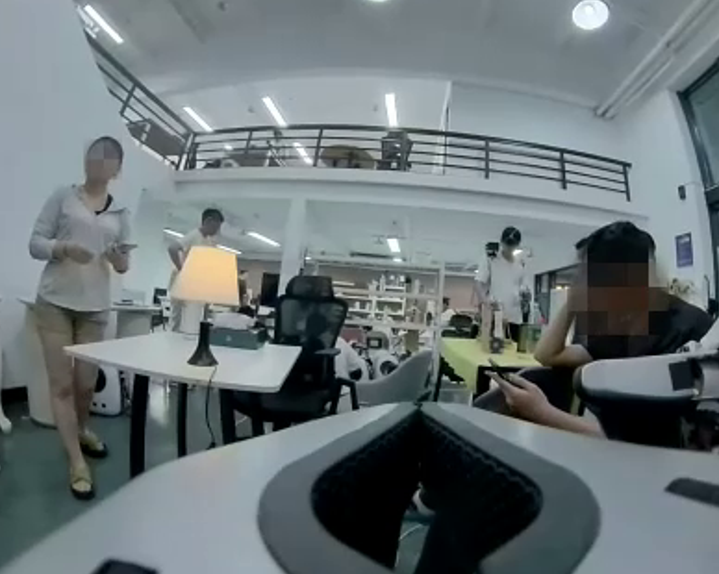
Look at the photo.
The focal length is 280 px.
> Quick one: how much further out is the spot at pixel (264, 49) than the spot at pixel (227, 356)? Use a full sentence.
From the viewpoint, the spot at pixel (264, 49) is farther than the spot at pixel (227, 356) by approximately 2.82 m.
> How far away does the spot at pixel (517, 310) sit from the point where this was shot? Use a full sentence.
The spot at pixel (517, 310) lies at roughly 2.13 m from the camera.
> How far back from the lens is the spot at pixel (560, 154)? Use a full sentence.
From the viewpoint of this photo, the spot at pixel (560, 154) is 3.21 m away.
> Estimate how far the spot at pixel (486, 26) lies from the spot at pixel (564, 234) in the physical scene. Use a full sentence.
Taking depth into account, the spot at pixel (564, 234) and the spot at pixel (486, 26) are 3.50 m apart.
